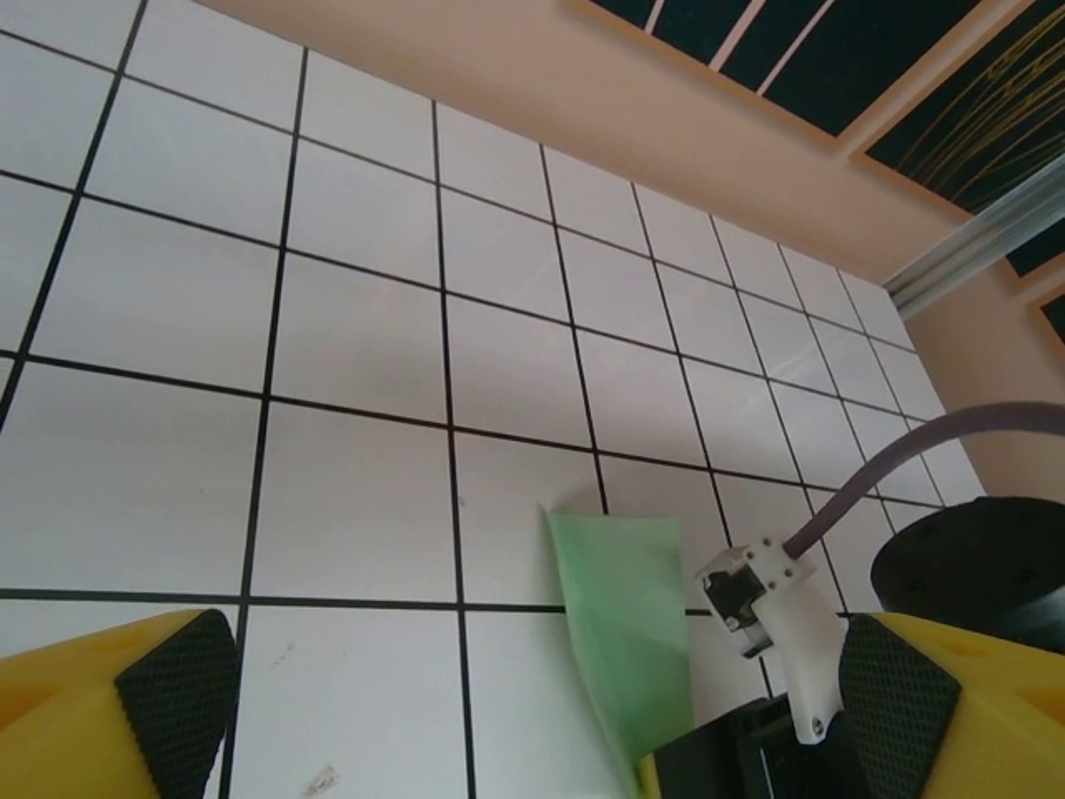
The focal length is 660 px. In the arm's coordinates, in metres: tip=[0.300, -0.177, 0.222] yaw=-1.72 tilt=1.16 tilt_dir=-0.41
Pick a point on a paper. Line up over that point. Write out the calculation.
Paper: pixel (619, 610)
Where the gripper would land: (242, 786)
Offset right in the image ~ 0.179 m
Offset up in the image ~ 0.096 m
Image right, in the arm's axes = (cos(yaw), sin(yaw)) = (cos(-1.72), sin(-1.72)) = (-0.149, -0.989)
Image up, in the arm's axes = (-sin(yaw), cos(yaw)) = (0.989, -0.149)
Move = offset right * image right + offset up * image up = 0.179 * (-0.149, -0.989) + 0.096 * (0.989, -0.149) = (0.068, -0.191) m
Goal = tip + move = (0.300, -0.177) + (0.068, -0.191) = (0.368, -0.368) m
Length of the move = sqrt(0.068**2 + (-0.191)**2) = 0.203 m
Already lined up (within 0.02 m)? 0.203 >= 0.02, so no
